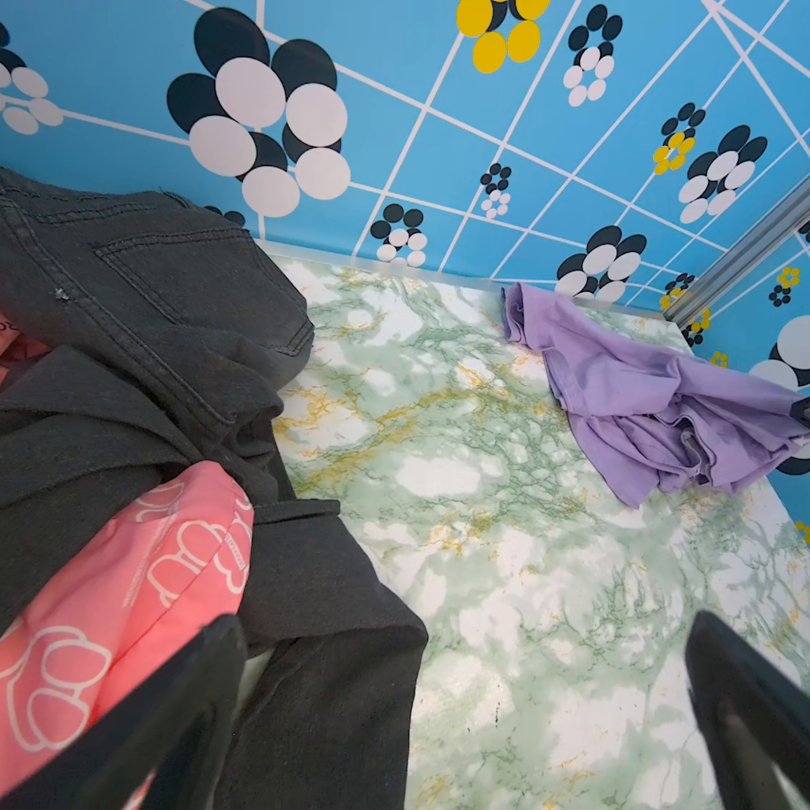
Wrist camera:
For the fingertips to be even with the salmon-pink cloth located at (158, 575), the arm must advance 3.3 in.
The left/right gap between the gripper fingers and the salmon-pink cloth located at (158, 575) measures 5.3 in left.
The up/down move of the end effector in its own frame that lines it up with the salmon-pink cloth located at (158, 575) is 3.1 in down.
